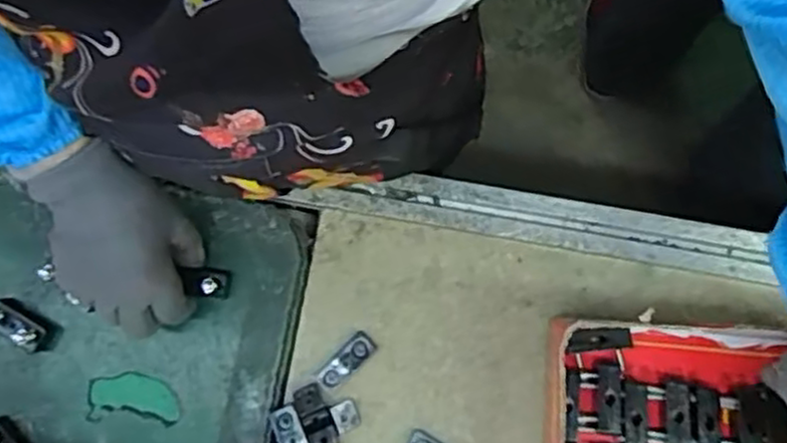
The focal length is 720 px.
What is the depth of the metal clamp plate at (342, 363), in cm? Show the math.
Opposite edges: (321, 386), (370, 337)
Physical size: about 5.3 cm
Size in the image = sqrt((370 - 321)^2 + (386 - 337)^2) = 69 px
Distance from the camera = focal length * physical size / size in the image = 720 * 5.3 / 69 = 55.3 cm
